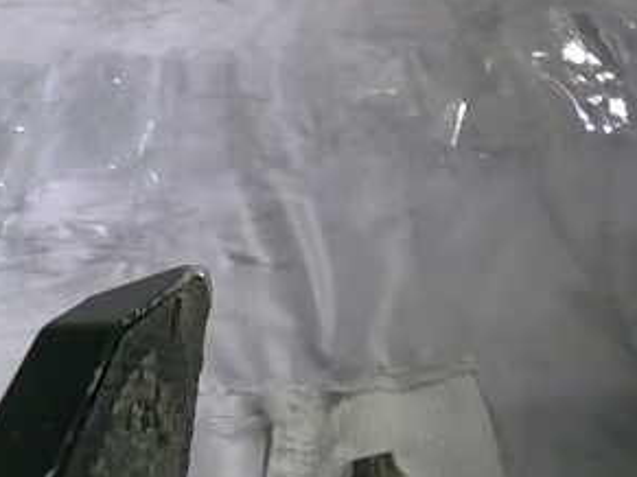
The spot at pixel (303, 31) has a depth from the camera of 6.3 in.
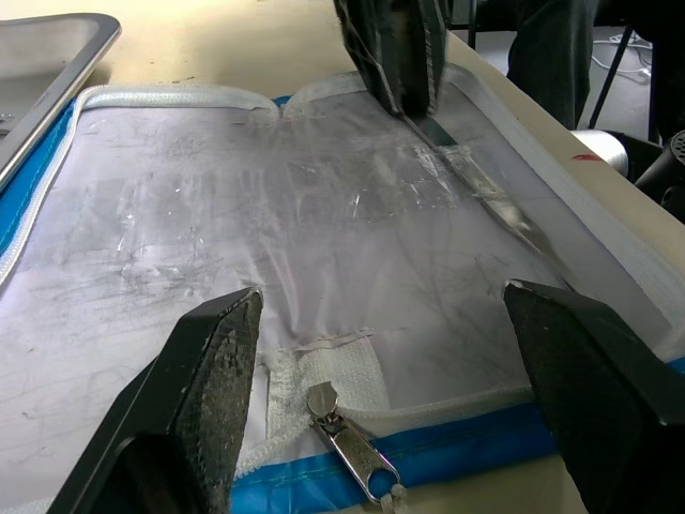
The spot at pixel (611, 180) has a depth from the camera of 5.2 in.
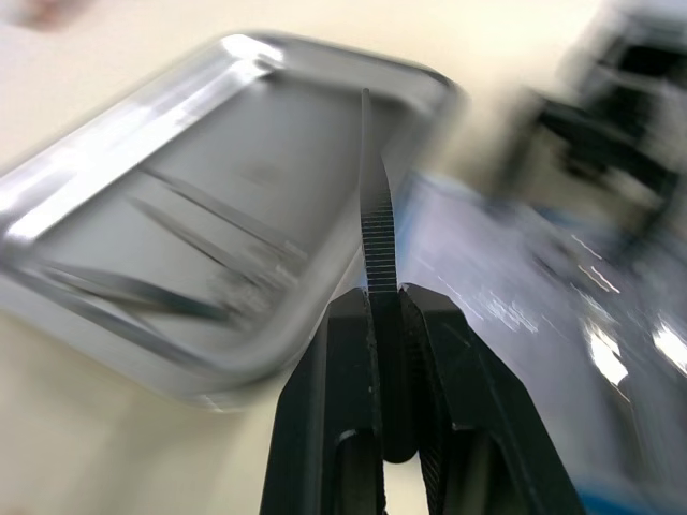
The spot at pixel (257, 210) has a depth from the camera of 10.1 in.
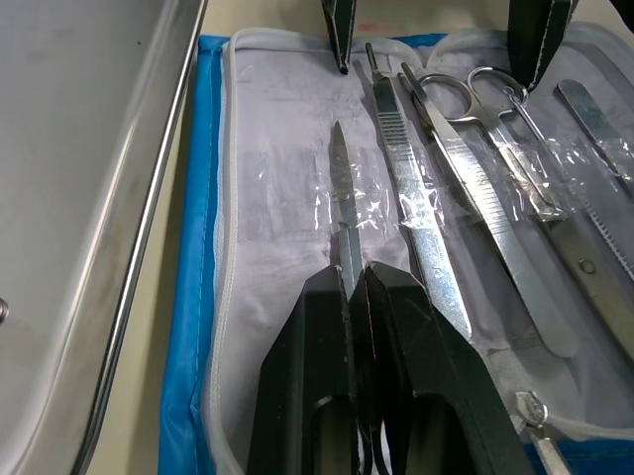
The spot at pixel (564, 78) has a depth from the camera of 6.5 in.
